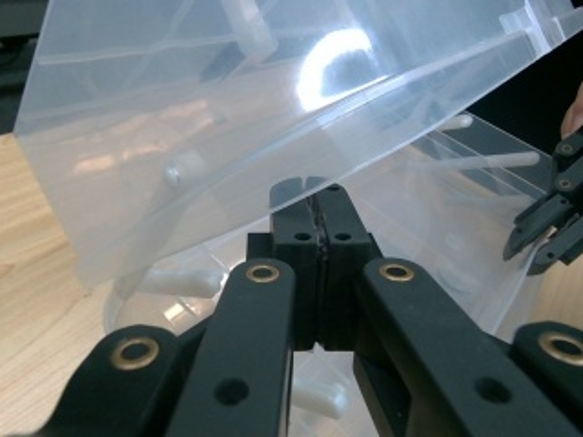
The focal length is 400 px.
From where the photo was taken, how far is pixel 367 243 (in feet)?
0.28

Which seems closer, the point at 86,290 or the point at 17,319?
the point at 17,319

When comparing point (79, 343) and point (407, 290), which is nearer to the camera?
point (407, 290)

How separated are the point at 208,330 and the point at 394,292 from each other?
34 millimetres

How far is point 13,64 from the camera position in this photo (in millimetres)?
1739

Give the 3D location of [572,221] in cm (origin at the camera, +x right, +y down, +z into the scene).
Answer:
(14.8, 0.1, 21.3)

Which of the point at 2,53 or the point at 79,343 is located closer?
the point at 79,343

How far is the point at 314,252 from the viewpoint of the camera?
0.284 ft

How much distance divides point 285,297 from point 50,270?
32.1 cm

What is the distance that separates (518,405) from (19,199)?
0.43m

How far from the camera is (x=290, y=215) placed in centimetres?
10.0

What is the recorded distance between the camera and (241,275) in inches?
3.07

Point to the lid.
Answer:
(208, 117)

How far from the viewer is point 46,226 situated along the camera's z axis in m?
0.35

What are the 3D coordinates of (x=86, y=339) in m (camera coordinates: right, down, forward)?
(-0.153, 0.090, 0.287)

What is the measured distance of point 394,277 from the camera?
0.08 m

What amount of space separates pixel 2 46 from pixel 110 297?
2065mm

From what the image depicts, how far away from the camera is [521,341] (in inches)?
2.42
